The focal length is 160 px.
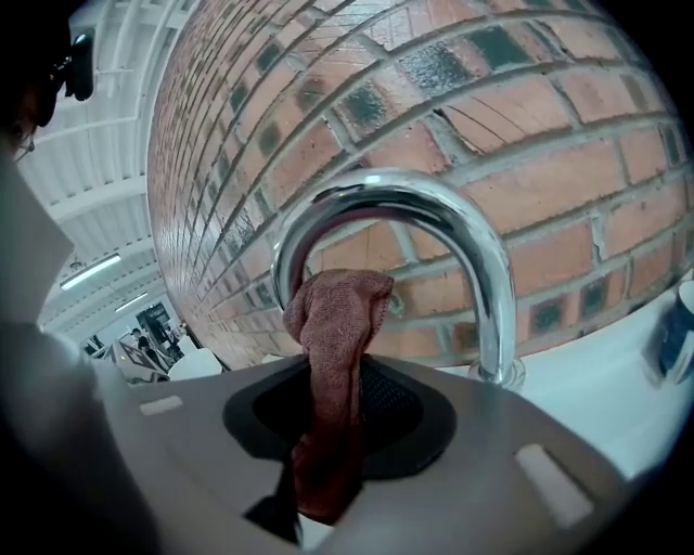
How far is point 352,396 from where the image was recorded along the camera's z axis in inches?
3.29

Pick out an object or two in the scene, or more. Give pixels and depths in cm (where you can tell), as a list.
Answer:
- chrome arched faucet (478, 249): 5.6 cm
- red-brown cloth (337, 314): 9.0 cm
- blue-and-white mug (679, 325)

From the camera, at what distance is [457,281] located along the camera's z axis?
0.441ft

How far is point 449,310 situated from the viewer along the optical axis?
14.9 cm

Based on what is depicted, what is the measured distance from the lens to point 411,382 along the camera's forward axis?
63mm

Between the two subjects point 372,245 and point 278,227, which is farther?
point 278,227

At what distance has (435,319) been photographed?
0.523 ft

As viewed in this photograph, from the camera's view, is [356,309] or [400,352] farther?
[400,352]

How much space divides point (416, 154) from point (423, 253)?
8.4 cm

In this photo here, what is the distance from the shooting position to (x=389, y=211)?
0.065 meters

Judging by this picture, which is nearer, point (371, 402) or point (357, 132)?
point (371, 402)

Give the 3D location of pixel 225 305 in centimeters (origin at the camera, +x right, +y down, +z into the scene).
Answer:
(-39.9, 9.9, 46.4)

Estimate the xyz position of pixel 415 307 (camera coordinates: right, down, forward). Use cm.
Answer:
(7.4, 3.4, 16.5)

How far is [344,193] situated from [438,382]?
9.3 centimetres

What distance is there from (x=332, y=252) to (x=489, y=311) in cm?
15.4

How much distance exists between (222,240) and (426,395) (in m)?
0.407

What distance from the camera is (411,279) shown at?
155 millimetres

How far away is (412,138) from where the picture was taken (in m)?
0.104
